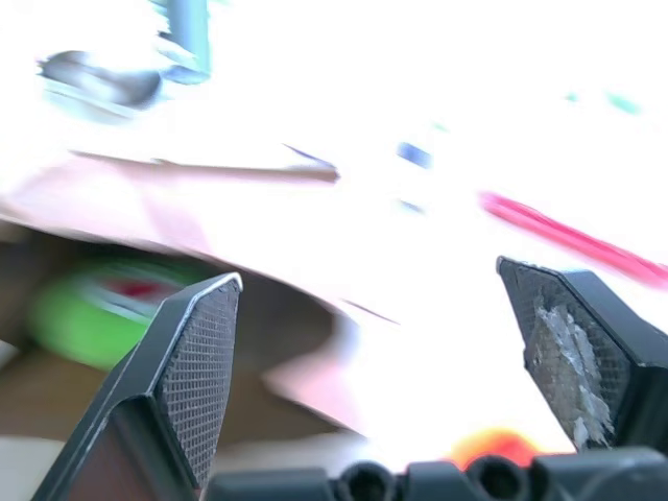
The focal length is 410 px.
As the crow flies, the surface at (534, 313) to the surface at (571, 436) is 24 mm.
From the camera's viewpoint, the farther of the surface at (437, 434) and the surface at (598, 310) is the surface at (437, 434).
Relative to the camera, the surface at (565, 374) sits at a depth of 75 mm.
